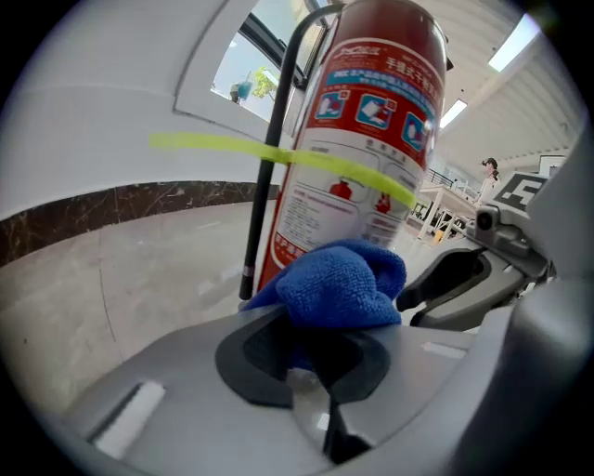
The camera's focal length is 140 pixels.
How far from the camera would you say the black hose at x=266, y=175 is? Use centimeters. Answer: 12.2 centimeters
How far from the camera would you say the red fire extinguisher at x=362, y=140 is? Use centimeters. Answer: 6.9 centimeters
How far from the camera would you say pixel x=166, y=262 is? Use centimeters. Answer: 20.2 centimeters
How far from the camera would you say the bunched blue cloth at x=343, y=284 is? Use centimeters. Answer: 7.5 centimeters
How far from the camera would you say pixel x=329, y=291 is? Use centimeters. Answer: 7.7 centimeters
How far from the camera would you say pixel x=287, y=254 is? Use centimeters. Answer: 10.9 centimeters
